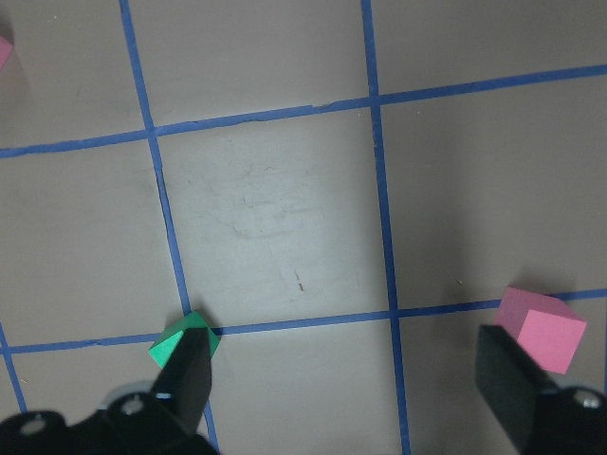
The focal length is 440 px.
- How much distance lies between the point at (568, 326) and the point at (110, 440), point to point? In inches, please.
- 18.0 inches
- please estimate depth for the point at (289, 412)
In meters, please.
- 0.547 meters
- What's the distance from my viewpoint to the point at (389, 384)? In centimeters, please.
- 53.0 centimeters
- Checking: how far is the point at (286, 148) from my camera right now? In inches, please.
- 18.5 inches
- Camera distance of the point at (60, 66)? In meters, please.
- 0.462 meters
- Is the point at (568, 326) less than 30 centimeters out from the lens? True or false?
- false
